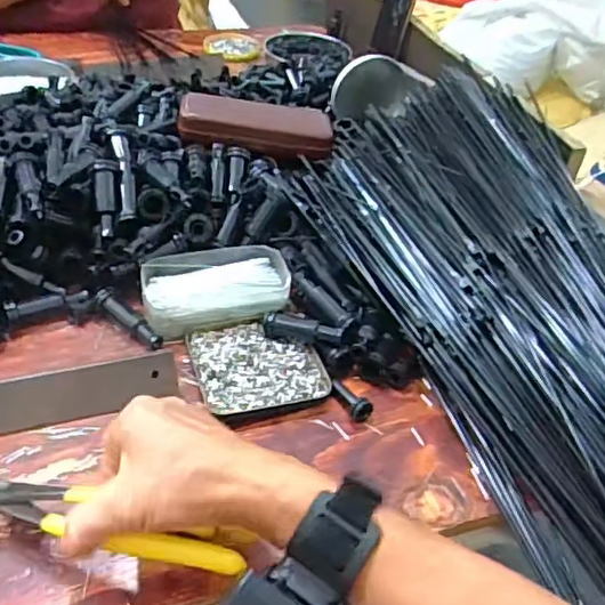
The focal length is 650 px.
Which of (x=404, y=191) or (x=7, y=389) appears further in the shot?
(x=404, y=191)

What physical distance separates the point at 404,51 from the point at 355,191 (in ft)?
1.109

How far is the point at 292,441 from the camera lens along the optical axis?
45.6 centimetres

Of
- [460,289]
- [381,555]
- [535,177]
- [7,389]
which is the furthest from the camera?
[535,177]

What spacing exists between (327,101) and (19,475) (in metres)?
0.510

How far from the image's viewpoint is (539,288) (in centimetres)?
50.0

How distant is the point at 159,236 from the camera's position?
53.3 cm

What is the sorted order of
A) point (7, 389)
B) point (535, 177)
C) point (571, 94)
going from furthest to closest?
point (571, 94)
point (535, 177)
point (7, 389)

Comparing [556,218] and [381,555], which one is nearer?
[381,555]

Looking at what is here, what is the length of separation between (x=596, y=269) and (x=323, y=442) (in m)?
0.251

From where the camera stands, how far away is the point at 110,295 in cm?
52.4

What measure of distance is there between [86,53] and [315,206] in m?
0.531

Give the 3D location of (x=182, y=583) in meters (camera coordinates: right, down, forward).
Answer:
(-0.070, 0.163, 0.375)

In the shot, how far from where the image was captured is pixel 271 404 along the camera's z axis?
0.475m

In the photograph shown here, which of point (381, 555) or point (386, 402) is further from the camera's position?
point (386, 402)

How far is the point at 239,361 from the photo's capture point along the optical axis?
0.503 meters

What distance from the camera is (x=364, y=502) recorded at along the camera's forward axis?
12.43 inches

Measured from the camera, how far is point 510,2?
6.832 feet

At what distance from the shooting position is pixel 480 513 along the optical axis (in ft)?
1.418

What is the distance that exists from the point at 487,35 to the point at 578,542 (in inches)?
78.00

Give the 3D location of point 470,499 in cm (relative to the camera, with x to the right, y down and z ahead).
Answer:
(11.4, 13.4, 43.8)

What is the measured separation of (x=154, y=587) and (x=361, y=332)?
0.236m

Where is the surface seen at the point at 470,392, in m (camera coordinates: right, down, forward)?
(0.124, 0.066, 0.474)
